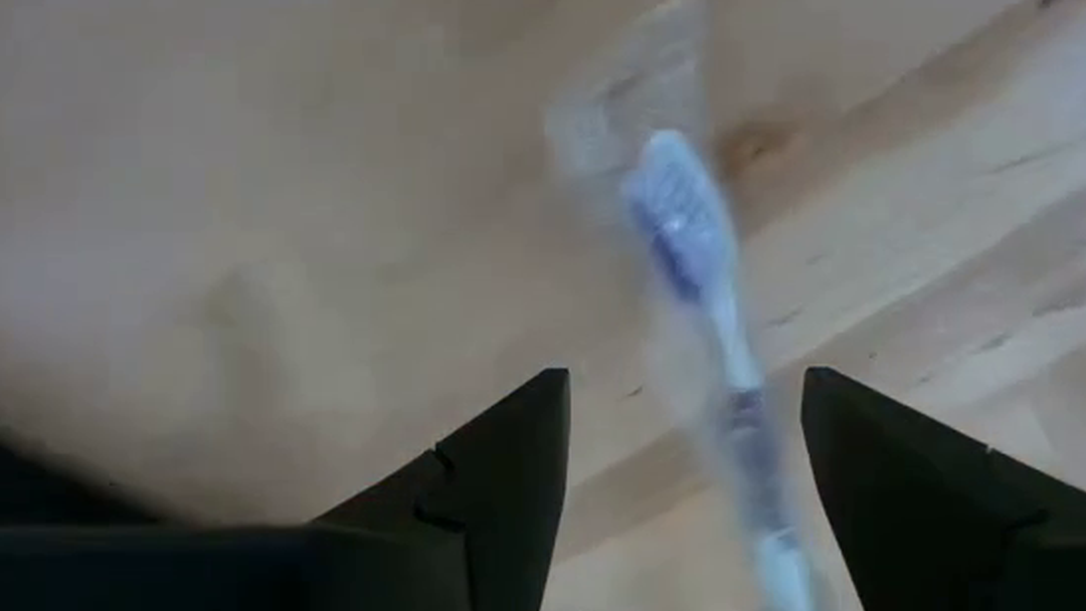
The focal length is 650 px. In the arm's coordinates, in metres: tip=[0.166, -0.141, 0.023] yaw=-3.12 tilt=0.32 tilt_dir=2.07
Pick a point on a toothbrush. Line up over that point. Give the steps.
Toothbrush: at (709, 311)
Spot straight below the gripper: (649, 282)
Offset right in the image ~ 0.013 m
Offset up in the image ~ -0.009 m
Image right, in the arm's axes = (cos(yaw), sin(yaw)) = (cos(-3.12), sin(-3.12)) = (-1.000, -0.022)
Image up, in the arm's axes = (-sin(yaw), cos(yaw)) = (0.022, -1.000)
Move = offset right * image right + offset up * image up = 0.013 * (-1.000, -0.022) + (-0.009) * (0.022, -1.000) = (-0.013, 0.009) m
Goal = tip + move = (0.166, -0.141) + (-0.013, 0.009) = (0.153, -0.132) m
Length of the move = sqrt((-0.013)**2 + 0.009**2) = 0.016 m
Lined up to begin with (within 0.02 m)? 0.016 < 0.02, so yes
